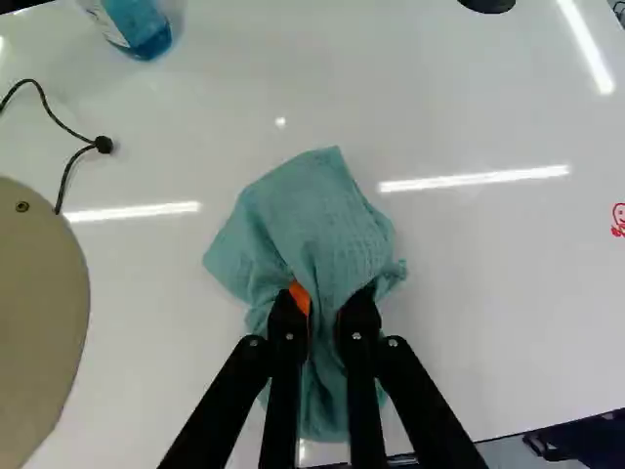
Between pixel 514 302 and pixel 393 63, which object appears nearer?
pixel 514 302

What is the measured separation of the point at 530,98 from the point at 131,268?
1.551 ft

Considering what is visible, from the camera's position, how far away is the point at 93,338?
21.5cm

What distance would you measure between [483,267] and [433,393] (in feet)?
0.563

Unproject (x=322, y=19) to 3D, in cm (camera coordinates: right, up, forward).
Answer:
(0.3, 28.4, 29.0)

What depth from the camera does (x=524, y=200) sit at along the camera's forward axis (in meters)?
0.237

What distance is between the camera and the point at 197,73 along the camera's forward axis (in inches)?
10.86

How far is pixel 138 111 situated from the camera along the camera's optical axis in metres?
0.266

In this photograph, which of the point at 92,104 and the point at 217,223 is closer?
the point at 217,223

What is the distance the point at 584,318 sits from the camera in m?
0.212

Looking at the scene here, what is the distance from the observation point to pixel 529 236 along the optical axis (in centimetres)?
22.9

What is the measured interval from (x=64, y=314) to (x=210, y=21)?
0.376m

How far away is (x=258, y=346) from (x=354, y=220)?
0.091 m

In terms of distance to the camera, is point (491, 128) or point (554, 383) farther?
point (491, 128)

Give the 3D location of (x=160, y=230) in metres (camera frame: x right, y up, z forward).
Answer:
(-0.162, 0.014, 0.236)

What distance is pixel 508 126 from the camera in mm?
255

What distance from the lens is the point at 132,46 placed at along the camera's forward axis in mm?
258
